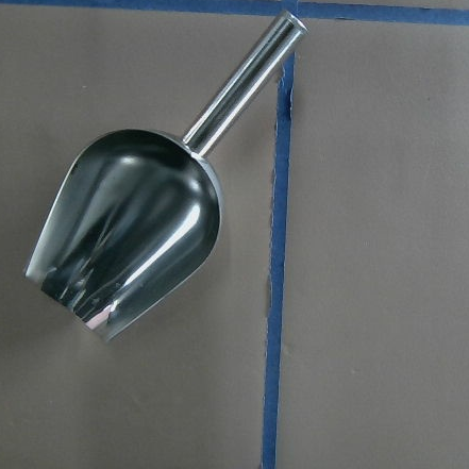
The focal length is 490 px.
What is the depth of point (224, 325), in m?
0.34
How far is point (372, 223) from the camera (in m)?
0.34
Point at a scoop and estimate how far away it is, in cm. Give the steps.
Pixel: (129, 231)
Endpoints: (64, 305), (294, 15)
Span in the image = √((294 - 64)² + (305 - 15)²) = 370 px
True span ≈ 23.3 cm
Depth = focal length · true span / span in the image = 490 · 23.3 / 370 = 30.9 cm
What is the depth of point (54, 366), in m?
0.34
